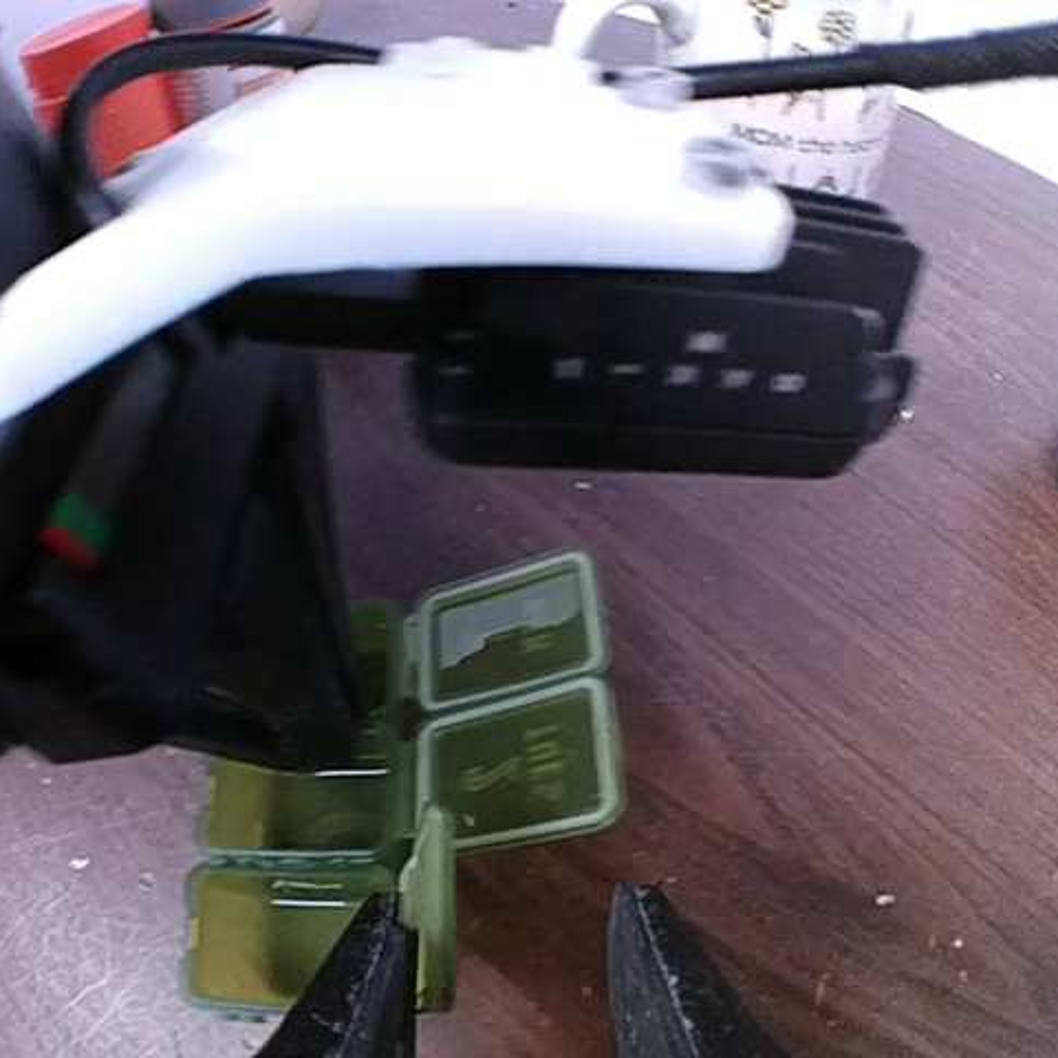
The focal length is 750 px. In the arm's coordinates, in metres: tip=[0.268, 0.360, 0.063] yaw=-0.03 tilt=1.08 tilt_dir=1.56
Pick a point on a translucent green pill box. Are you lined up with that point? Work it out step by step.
Translucent green pill box: at (488, 748)
Going straight down, the gripper lands at: (526, 956)
Error right in the picture ≈ -0.005 m
Error up in the picture ≈ 0.035 m
Picture right, in the arm's axes = (cos(yaw), sin(yaw)) = (cos(-0.03), sin(-0.03)) = (1.000, -0.030)
Picture up, in the arm's axes = (-sin(yaw), cos(yaw)) = (0.030, 1.000)
Move = error right × picture right + error up × picture up = -0.005 × (1.000, -0.030) + 0.035 × (0.030, 1.000) = (-0.004, 0.035) m
Goal = tip + move = (0.268, 0.360) + (-0.004, 0.035) = (0.264, 0.395) m
Distance to move = √((-0.004)² + 0.035²) = 0.035 m
Lined up (within 0.02 m)? 0.035 ≥ 0.02, so no
